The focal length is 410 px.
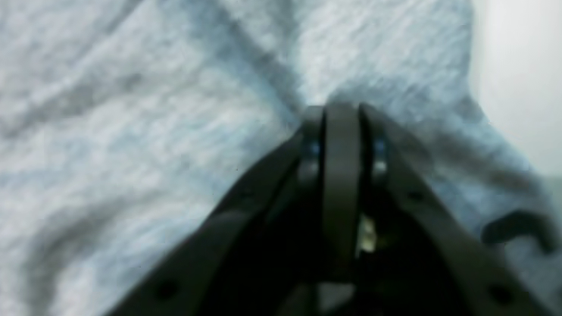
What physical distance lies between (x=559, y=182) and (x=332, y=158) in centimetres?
7.0

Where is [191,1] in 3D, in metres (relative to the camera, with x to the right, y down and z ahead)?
(-0.028, -0.050, 0.138)

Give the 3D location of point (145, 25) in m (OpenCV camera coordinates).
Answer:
(-0.042, -0.043, 0.140)

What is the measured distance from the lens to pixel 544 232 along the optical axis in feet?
0.359

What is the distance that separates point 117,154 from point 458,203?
0.351ft

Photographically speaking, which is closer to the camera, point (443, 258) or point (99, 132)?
point (443, 258)

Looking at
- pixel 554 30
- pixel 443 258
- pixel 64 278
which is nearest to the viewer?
pixel 443 258

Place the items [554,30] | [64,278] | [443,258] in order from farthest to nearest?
[64,278]
[554,30]
[443,258]

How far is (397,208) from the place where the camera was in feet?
0.273

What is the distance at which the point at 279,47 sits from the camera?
0.132m

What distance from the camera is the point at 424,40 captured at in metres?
0.117

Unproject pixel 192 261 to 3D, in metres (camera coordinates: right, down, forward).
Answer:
(-0.014, 0.017, 0.072)

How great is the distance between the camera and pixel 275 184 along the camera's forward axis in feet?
0.305

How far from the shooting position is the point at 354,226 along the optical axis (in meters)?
0.097

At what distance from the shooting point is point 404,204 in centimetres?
8.2

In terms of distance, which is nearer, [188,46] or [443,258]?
[443,258]

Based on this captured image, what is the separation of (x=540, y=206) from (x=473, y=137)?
1.12 inches

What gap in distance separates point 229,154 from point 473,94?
0.250 ft

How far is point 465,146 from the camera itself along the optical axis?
111 mm

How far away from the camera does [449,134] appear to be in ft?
0.367

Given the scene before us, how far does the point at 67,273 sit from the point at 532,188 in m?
0.151

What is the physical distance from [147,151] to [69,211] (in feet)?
0.108
